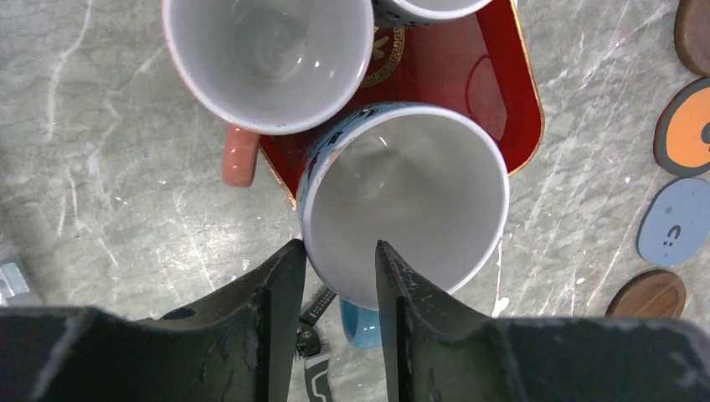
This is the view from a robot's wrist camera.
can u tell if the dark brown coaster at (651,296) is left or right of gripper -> Right
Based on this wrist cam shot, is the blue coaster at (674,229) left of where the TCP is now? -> Nope
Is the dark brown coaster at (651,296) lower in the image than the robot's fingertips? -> Yep
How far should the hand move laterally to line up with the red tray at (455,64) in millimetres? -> 69 mm to the right
